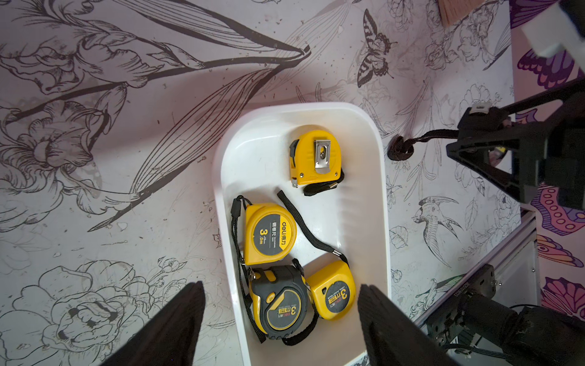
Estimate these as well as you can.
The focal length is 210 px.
With respect to the fingers, the pink brush at (456, 11) is located on the right.
To bring the jaws onto the pink brush at (456, 11) vertically in the wrist view, the gripper should travel 16.0 cm up.
From the viewpoint of this photo, the pink brush at (456, 11) is 30.5 cm away.
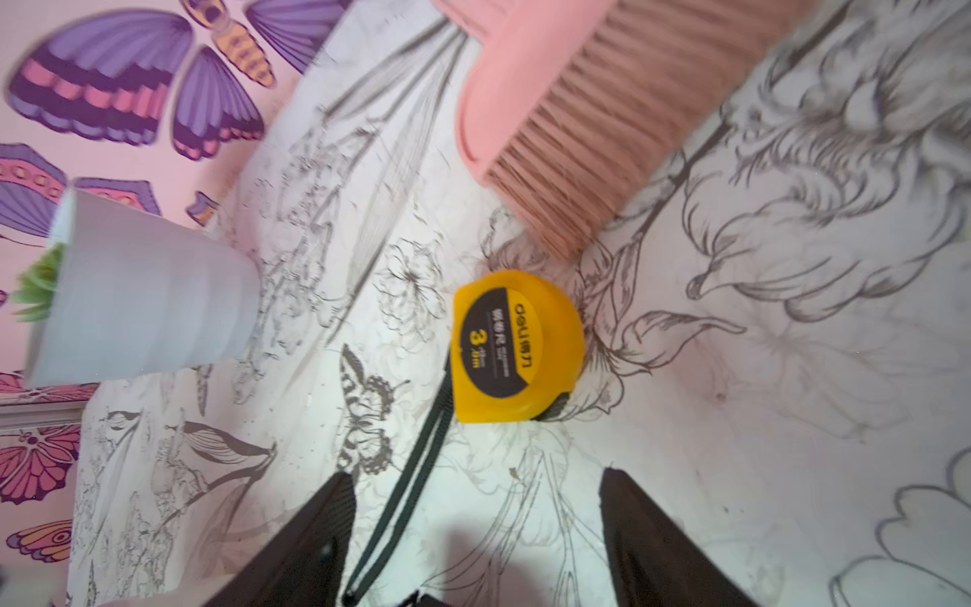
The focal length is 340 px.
With respect to the fingers, the pink brush at (578, 131) is located on the right.
To bring the jaws onto the pink brush at (578, 131) vertically in the wrist view, the gripper should travel 8.2 cm up.
From the viewpoint of this photo, the pink brush at (578, 131) is 14.4 cm away.
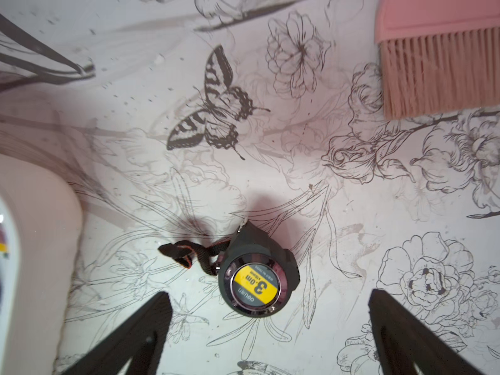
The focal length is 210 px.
With respect to the fingers, the black tape measure at (257, 279) is located on the left.
From the viewpoint of this photo, the black tape measure at (257, 279) is 16.2 cm away.
